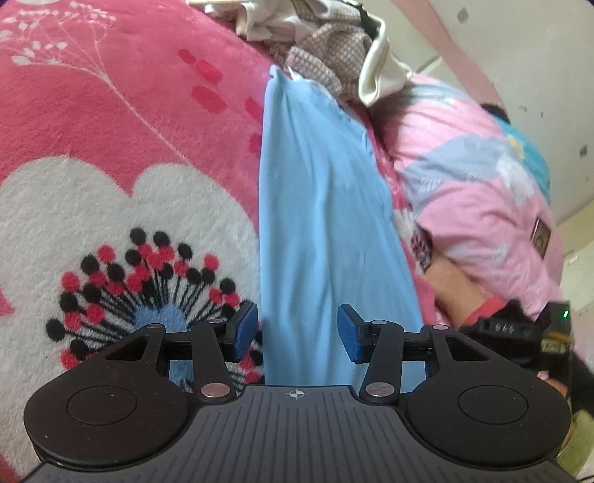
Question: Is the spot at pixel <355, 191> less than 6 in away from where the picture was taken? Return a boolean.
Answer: False

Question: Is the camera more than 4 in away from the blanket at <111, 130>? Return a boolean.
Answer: True

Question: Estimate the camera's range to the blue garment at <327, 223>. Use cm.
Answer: Approximately 27.1 cm

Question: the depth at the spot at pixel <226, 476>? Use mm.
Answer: Approximately 36 mm

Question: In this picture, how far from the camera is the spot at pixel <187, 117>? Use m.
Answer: Approximately 0.223 m

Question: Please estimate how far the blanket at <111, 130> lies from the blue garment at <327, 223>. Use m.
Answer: Approximately 0.209 m

